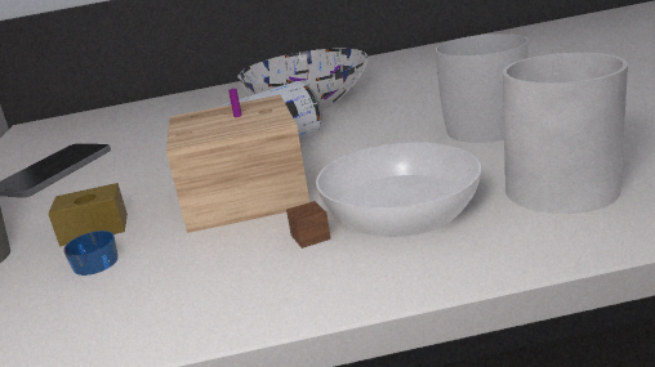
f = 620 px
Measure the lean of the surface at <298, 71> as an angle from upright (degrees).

40

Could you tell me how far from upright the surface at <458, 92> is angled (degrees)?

2

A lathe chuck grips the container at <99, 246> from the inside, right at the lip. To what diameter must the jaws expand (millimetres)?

40

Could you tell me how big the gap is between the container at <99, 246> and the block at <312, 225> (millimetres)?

148

